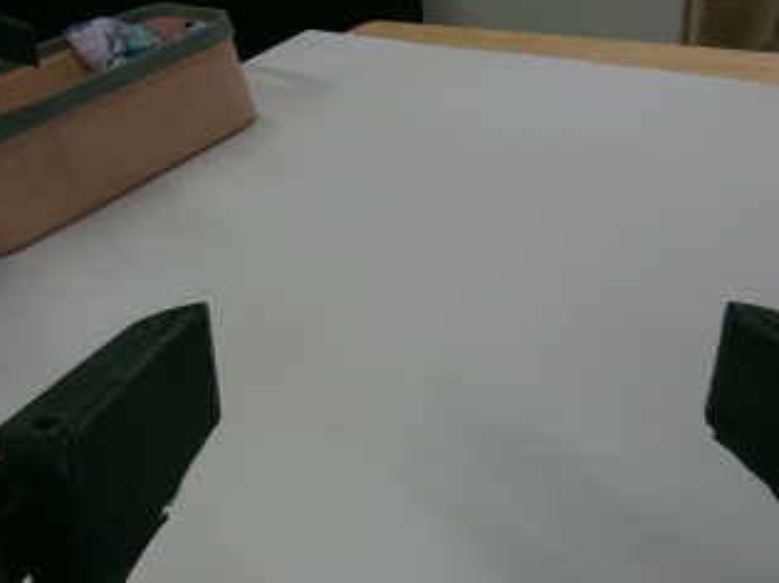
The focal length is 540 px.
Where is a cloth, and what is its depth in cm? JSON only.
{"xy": [112, 38], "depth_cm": 43.2}
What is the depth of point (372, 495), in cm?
18.9
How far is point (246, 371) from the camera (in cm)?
24.9
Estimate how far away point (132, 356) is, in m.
0.070
